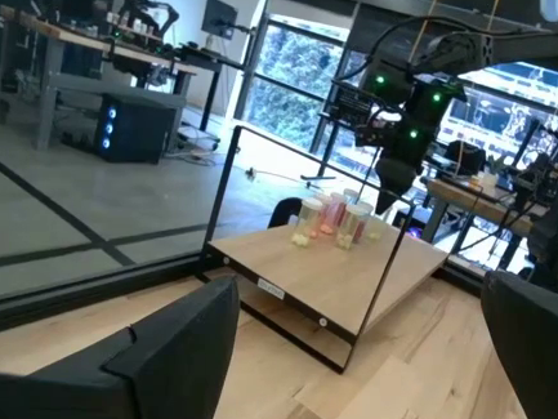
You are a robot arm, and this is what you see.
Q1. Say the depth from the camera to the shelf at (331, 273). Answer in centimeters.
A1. 50.7 centimeters or so.

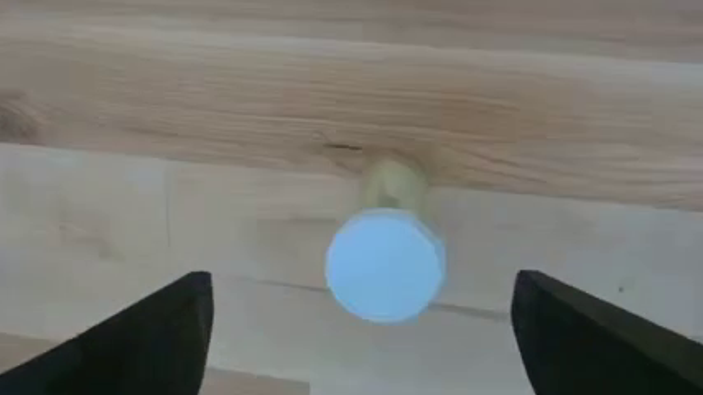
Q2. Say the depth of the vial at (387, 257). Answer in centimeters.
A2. 11.4 centimeters or so.

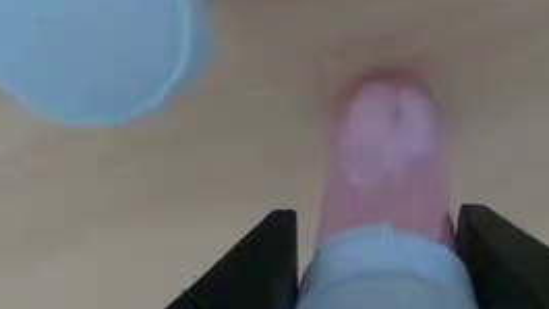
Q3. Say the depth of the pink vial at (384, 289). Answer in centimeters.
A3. 8.5 centimeters or so.

